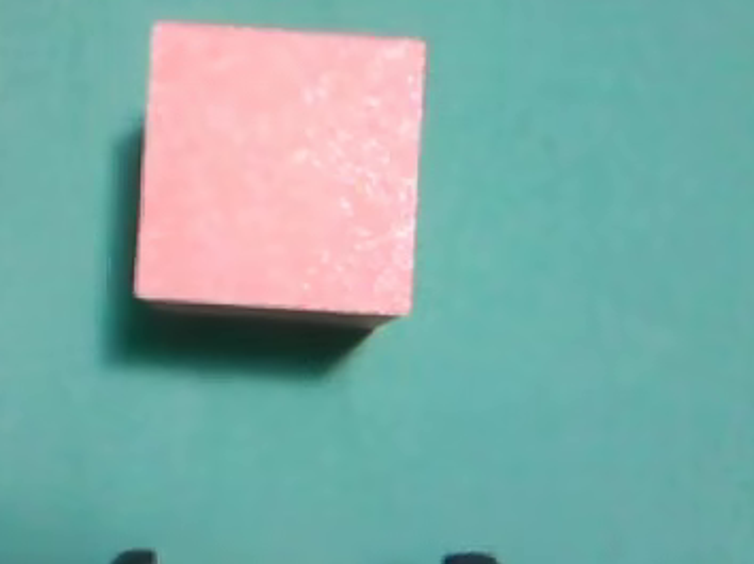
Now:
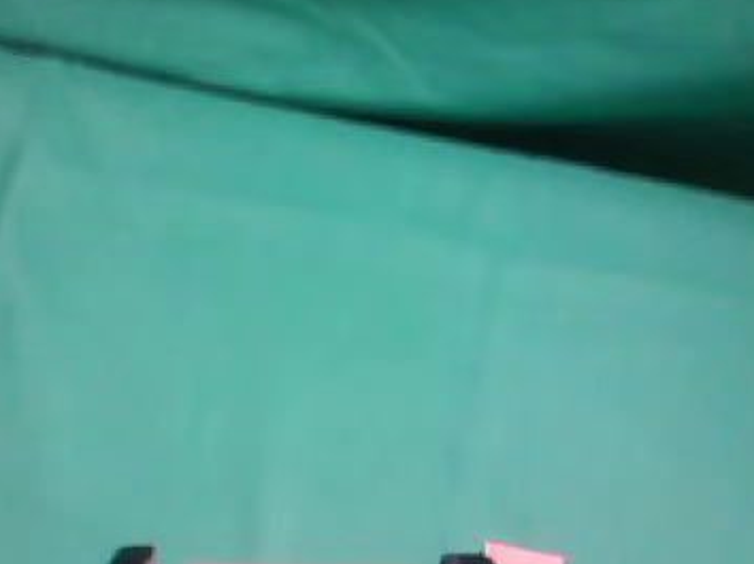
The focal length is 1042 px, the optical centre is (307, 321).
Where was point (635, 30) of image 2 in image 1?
out of view
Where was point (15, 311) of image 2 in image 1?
out of view
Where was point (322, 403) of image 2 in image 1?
out of view
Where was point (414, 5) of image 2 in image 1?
out of view
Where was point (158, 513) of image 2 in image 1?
out of view
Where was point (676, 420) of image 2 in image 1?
out of view
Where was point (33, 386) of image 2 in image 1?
out of view
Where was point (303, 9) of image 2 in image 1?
out of view
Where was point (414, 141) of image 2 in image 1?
out of view
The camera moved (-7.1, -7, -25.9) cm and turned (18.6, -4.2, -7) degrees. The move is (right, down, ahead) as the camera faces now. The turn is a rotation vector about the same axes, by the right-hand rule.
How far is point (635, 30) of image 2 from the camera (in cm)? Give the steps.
Same point in image 1: out of view, so can't triangulate
Depth by eye ≈ 42.0 cm
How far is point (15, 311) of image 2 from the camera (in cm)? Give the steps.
Same point in image 1: out of view, so can't triangulate
Depth by eye ≈ 45.0 cm
